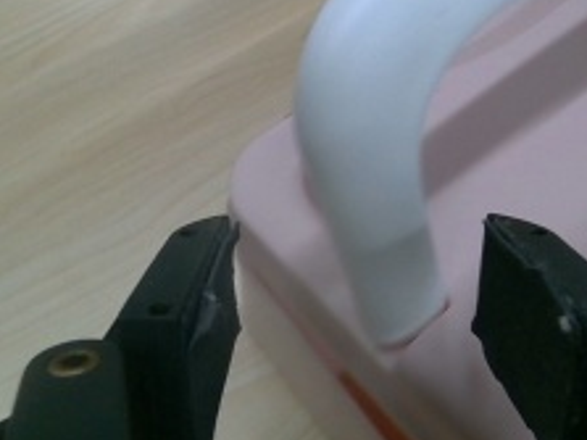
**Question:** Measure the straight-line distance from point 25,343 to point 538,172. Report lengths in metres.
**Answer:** My estimate is 0.251 meters.

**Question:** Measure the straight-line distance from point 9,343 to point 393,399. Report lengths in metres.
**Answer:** My estimate is 0.215 meters.

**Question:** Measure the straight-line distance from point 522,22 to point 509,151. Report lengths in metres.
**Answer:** My estimate is 0.055 meters.

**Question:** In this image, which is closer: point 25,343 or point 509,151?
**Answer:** Should be point 509,151.

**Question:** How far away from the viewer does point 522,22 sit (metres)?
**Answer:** Looks like 0.204 meters.

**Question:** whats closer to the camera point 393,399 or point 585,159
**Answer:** Point 393,399 sits closer.

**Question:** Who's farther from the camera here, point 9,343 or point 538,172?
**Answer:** I think point 9,343.

